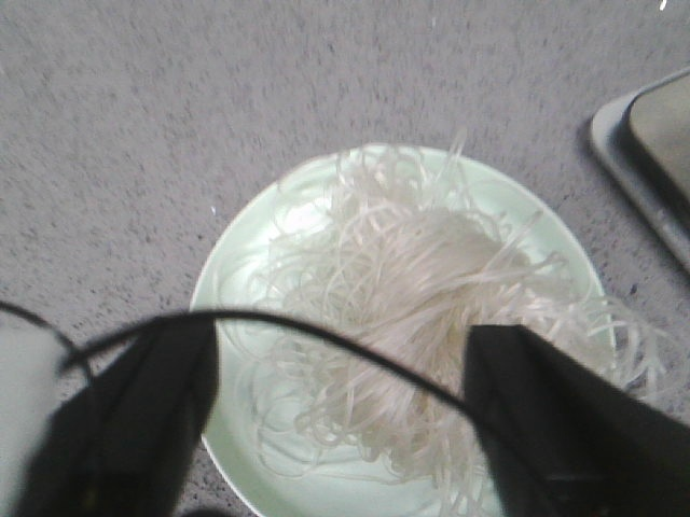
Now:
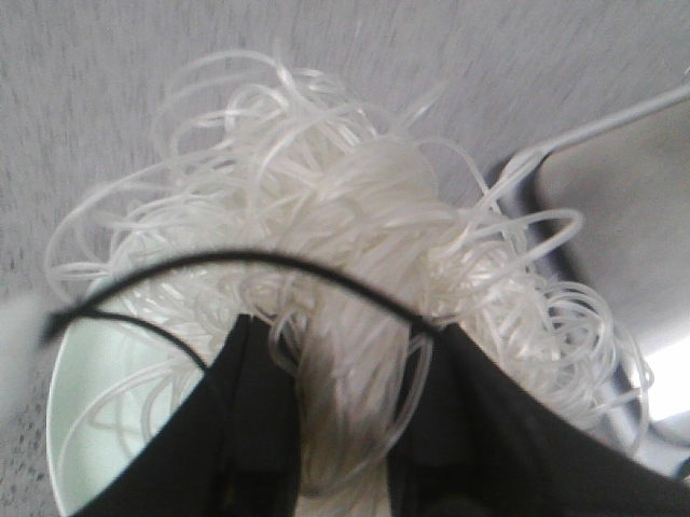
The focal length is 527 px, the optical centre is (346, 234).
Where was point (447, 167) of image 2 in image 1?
[534, 131]
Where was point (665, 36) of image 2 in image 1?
out of view
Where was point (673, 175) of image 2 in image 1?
out of view
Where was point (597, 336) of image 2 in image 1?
out of view
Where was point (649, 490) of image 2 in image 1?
on the gripper
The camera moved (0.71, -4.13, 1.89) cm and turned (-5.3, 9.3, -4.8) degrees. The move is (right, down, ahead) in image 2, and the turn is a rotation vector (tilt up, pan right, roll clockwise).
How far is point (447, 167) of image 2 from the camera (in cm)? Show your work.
Match in image 1: (534, 131)
Lens distortion: small
With the camera's turn undone = (534, 131) rotated by (5.3, -9.3, 4.8) degrees = (455, 97)
Parallax in y = 97 − 167 = -70 px
Pixels from centre = 97 − 234 = -137 px
Depth = (focal length × move down − pixels from centre × move ahead) ÷ parallax = (527 × (-4.13) − (-137) × 1.89) ÷ (-70) = (-2176.51 − (-258.93)) ÷ (-70) = -1917.58 ÷ (-70) = 27.4 cm
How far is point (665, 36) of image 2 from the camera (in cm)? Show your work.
Match in image 1: out of view, so can't triangulate
Estimated depth ≈ 31.6 cm
